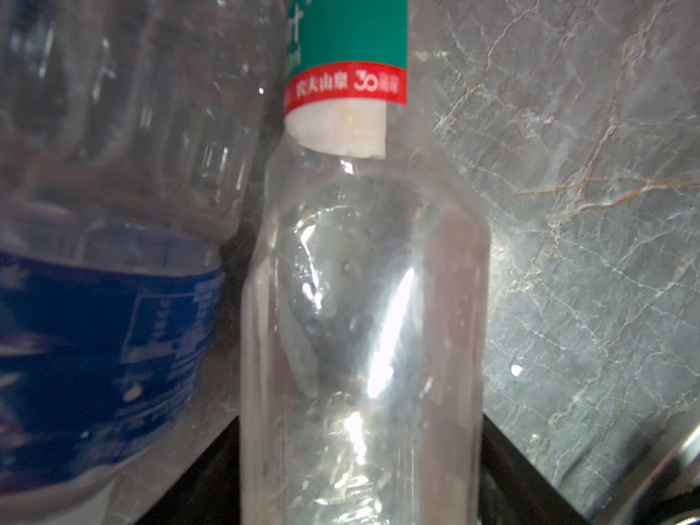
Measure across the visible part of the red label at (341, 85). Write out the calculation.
Physical size ≈ 3.0 cm
Endpoints: (284, 90), (406, 80)
Apparent size = sqrt((406 - 284)^2 + (90 - 80)^2) = 122 px
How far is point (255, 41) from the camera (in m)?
0.109
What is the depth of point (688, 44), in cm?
11.9
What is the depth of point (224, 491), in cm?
7.4
